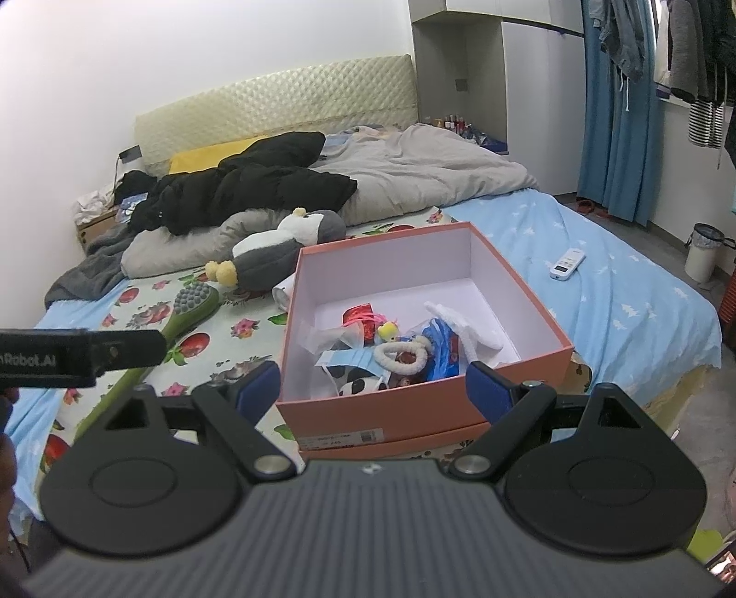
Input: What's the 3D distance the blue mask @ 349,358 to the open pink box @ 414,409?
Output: Roughly 0.133 m
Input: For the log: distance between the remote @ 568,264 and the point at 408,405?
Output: Roughly 0.512 m
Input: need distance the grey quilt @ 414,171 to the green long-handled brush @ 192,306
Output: Roughly 0.758 m
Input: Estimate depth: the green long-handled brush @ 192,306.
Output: Roughly 0.622 m
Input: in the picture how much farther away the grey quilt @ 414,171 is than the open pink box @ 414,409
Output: Roughly 0.718 m
